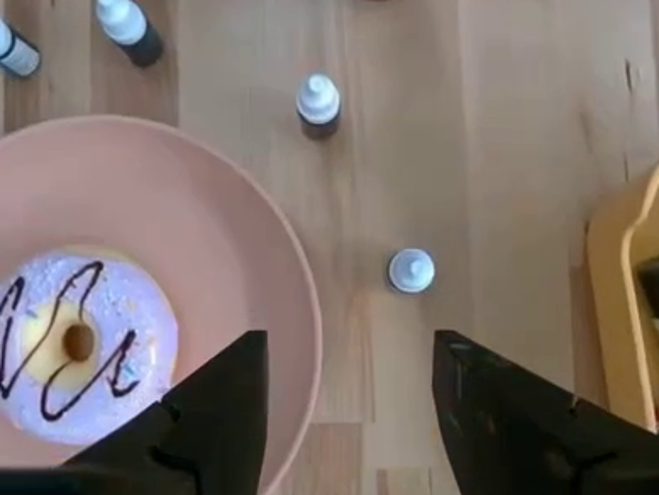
From the look of it, point <87, 190> is 24.7 centimetres from the camera.
From the look of it, point <327, 400> is 24.9 centimetres from the camera.
From the look of it, point <19, 400> is 21.4 centimetres from the camera.
From the look of it, point <620, 117> is 26.0 centimetres from the camera.
From the look of it, point <143, 395> is 21.8 centimetres from the camera.
From the look of it, point <605, 311> is 22.6 centimetres from the camera.
